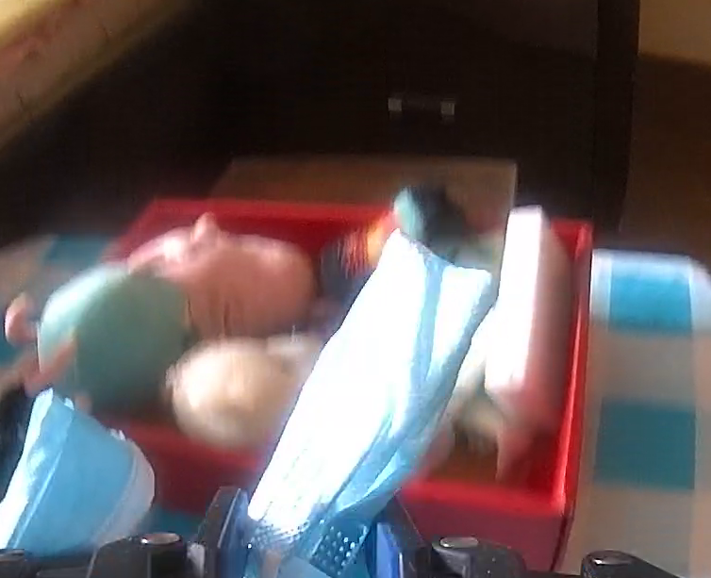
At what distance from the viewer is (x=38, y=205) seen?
64.1 cm

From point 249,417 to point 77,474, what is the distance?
0.096 metres

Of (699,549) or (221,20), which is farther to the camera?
(221,20)

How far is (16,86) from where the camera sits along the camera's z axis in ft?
1.941

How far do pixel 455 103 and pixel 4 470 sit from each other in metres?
0.691

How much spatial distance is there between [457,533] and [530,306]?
109mm

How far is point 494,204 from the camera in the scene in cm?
54.8

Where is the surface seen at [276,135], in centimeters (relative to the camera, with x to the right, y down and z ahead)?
(-10.9, -21.8, 97.5)

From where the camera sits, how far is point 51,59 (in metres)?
0.631

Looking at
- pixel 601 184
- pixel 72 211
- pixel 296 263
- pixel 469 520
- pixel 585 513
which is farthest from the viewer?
pixel 601 184

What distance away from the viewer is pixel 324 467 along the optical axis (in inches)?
4.58

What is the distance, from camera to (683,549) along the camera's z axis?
290 mm

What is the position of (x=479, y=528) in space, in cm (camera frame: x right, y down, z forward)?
(5.1, 9.5, 26.8)

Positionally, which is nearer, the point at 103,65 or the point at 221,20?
the point at 103,65

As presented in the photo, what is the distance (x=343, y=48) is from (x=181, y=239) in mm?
556

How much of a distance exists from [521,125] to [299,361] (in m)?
0.616

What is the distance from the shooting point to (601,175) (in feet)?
2.737

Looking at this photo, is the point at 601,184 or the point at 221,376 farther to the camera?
the point at 601,184

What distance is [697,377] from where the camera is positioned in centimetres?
36.4

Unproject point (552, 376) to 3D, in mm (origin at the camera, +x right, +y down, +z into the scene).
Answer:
(92, 40, 317)

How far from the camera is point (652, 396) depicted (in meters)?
0.360

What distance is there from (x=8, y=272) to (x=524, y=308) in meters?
0.416

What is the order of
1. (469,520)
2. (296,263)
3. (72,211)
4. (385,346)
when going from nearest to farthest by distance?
(385,346) < (469,520) < (296,263) < (72,211)
